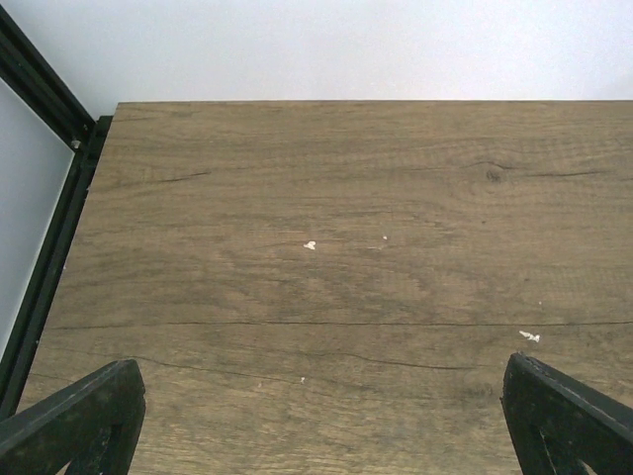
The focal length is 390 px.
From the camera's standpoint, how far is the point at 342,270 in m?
0.319

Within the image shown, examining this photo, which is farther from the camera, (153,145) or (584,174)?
(153,145)

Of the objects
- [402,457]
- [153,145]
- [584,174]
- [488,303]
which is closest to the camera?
[402,457]

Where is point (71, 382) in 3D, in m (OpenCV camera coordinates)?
(-0.188, 0.107, 0.290)

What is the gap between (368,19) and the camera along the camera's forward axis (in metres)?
0.318

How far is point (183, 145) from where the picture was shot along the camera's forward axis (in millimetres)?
381

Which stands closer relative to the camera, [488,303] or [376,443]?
[376,443]

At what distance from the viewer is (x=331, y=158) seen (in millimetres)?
367

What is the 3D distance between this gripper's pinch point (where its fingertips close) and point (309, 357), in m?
0.203

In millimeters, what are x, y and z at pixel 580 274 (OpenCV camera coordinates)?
(209, 27, 309)

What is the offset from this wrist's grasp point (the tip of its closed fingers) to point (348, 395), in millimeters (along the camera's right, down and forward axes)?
(20, 77, 184)

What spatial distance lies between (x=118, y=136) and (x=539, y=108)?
0.426 m

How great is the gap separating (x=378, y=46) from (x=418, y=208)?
0.148 metres

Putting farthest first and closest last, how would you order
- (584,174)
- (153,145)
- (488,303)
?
(153,145) > (584,174) > (488,303)

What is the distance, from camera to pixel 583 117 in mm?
377

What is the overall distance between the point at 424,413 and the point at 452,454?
0.031m

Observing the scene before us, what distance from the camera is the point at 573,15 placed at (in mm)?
309

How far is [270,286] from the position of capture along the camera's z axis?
316 millimetres

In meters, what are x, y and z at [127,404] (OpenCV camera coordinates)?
(-0.044, 0.037, 0.087)

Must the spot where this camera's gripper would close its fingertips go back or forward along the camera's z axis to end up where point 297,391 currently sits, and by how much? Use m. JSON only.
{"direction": "forward", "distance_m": 0.186}

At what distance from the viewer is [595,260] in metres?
0.314

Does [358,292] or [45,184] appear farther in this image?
[45,184]

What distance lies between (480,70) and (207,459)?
0.396 meters

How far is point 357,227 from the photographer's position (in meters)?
0.336

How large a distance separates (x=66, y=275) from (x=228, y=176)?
16.3cm

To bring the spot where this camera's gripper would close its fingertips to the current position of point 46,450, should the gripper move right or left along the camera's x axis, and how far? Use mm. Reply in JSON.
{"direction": "left", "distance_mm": 46}

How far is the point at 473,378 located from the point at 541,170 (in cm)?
20.2
